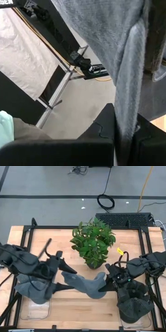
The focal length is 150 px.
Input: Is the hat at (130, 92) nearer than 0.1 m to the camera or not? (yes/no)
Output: Yes.
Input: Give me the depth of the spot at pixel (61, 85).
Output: 2.66 m.
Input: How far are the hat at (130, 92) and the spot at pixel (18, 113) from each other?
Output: 2.17 m.
